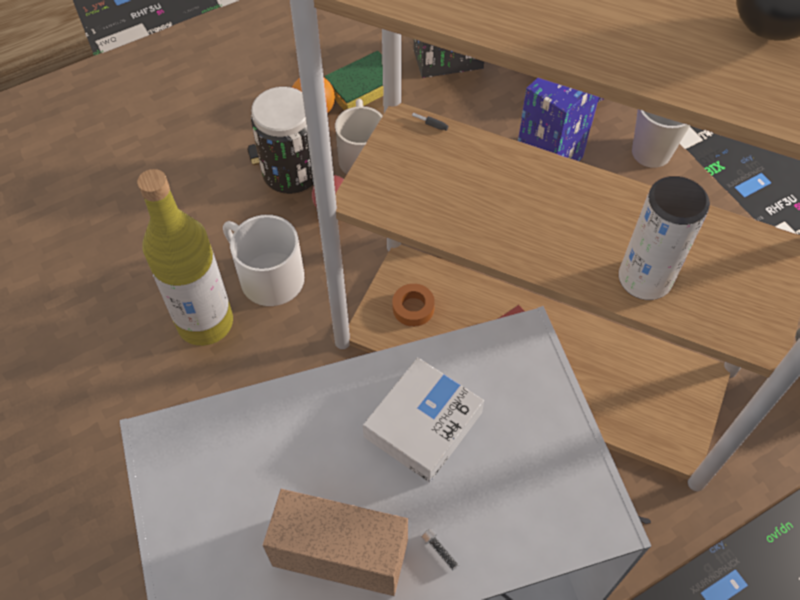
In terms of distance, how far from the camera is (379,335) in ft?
3.905

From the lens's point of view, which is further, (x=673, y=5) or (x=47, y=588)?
(x=47, y=588)

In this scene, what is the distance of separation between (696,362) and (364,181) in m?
0.511

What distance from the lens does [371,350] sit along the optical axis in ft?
3.883

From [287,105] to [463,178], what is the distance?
36.9 centimetres

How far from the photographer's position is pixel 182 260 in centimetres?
103.6

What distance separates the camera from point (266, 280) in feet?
3.854

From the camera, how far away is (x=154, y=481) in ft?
2.622

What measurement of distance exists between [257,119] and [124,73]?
36.6 cm

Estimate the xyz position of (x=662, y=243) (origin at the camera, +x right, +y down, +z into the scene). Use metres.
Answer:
(0.233, -0.050, 0.804)

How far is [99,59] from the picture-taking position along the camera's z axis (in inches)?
57.89

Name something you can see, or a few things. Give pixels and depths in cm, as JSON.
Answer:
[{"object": "jar", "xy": [282, 140], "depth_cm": 122.3}, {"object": "plug", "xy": [432, 122], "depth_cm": 99.7}]

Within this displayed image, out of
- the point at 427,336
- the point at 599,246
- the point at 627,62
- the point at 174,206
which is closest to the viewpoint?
the point at 627,62

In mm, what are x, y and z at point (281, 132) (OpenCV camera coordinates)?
(-159, -224, 1212)

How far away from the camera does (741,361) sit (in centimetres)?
85.8

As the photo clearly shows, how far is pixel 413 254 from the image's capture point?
1.256 m

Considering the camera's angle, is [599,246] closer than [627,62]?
No

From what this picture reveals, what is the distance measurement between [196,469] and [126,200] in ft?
2.084
